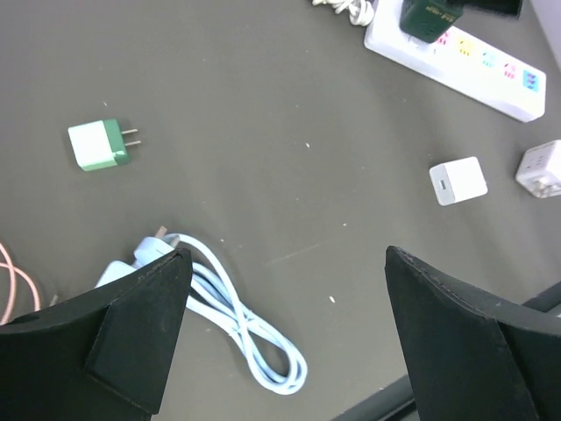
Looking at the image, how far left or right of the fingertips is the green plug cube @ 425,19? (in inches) The left/right gap between the gripper fingers and the green plug cube @ 425,19 measures 6.8in to the right.
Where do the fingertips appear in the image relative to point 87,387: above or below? The fingertips appear above point 87,387 in the image.
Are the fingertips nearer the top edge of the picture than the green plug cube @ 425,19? No.
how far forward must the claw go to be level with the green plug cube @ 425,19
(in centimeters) For the fingertips to be even with the green plug cube @ 425,19, the arm must advance 38.3cm.
